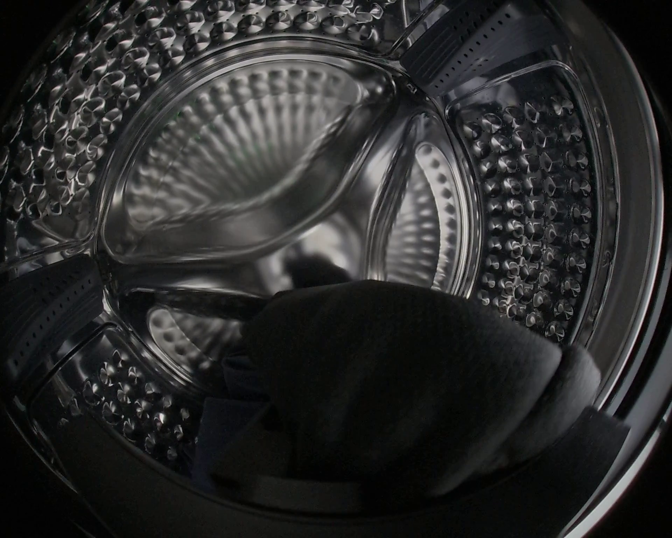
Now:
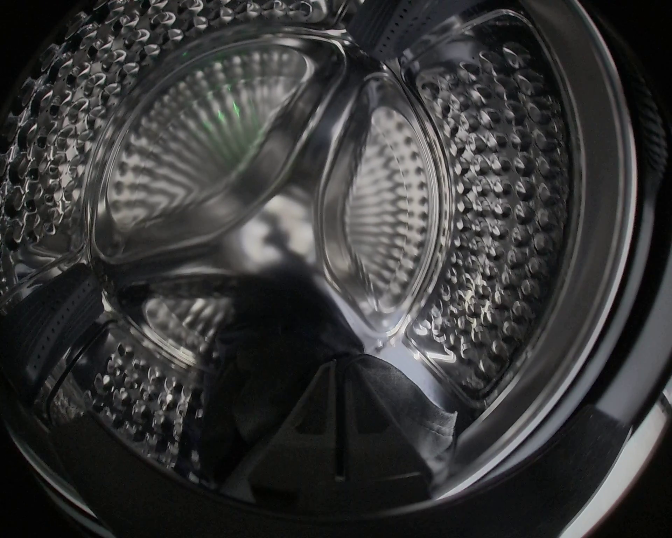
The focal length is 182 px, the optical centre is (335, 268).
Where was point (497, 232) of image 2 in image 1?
[526, 273]
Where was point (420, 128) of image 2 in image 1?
[457, 166]
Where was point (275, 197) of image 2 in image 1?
[321, 223]
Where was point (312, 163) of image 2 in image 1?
[360, 190]
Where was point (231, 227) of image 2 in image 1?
[265, 247]
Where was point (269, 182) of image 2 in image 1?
[315, 205]
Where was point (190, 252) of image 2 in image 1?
[211, 268]
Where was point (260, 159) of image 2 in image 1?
[305, 179]
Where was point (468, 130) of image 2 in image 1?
[505, 173]
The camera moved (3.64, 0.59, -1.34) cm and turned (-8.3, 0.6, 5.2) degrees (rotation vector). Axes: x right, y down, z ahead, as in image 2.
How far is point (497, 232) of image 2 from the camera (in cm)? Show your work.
Same point in image 1: (526, 273)
Lens distortion: too large to triangulate
Depth ≈ 17.6 cm
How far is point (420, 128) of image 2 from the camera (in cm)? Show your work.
Same point in image 1: (457, 166)
Lens distortion: too large to triangulate
Depth ≈ 19.5 cm
